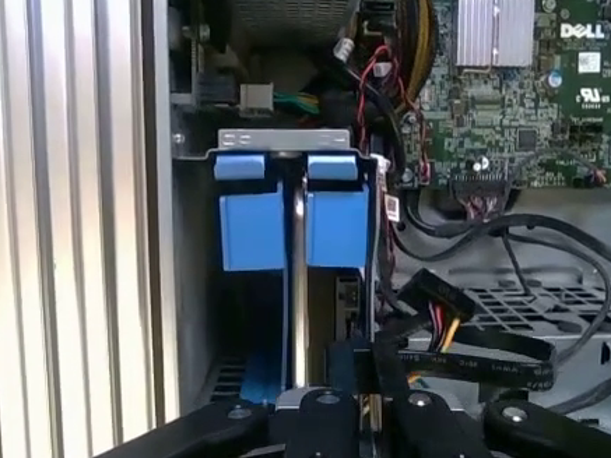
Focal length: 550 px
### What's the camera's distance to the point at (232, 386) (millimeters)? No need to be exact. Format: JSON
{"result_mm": 263}

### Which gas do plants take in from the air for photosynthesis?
Carbon dioxide

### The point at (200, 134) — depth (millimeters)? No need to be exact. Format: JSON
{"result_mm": 199}

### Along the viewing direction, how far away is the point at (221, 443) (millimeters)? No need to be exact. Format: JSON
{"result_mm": 100}

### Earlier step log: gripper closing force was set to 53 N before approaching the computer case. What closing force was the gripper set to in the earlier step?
53 N

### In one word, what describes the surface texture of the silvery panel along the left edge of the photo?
Ridged

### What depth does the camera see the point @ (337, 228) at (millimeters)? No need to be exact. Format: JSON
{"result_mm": 190}

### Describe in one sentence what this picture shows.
A gripper reaches into an open computer case containing blue plastic tabs, cables and a green circuit board, with a ridged metallic surface on the left.

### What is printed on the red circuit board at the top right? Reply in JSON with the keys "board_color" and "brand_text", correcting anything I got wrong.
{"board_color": "green", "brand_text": "DELL"}

